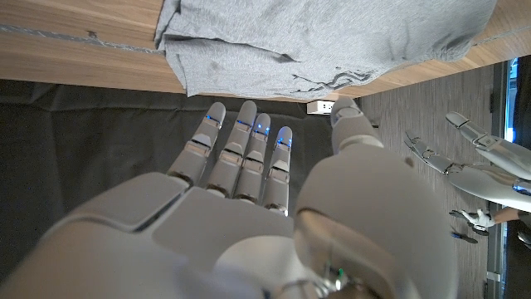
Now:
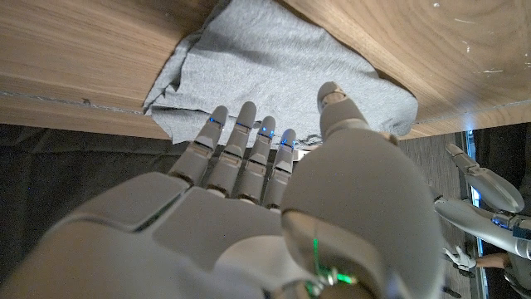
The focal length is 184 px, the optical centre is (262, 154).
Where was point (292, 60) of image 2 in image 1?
out of view
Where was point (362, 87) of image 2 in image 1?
out of view
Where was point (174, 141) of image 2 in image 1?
[189, 93]
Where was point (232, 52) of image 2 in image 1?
out of view
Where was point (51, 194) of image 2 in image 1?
[77, 152]
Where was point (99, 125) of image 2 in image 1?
[110, 76]
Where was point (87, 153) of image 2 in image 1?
[103, 109]
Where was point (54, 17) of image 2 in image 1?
out of view
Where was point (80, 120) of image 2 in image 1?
[89, 68]
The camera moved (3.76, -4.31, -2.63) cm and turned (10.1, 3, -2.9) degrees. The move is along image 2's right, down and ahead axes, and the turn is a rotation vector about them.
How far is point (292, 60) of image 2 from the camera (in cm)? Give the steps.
Match in image 1: out of view, so can't triangulate
Estimated depth ≈ 18.6 cm
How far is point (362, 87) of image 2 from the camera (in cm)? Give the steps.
Match in image 1: out of view, so can't triangulate
Estimated depth ≈ 23.0 cm
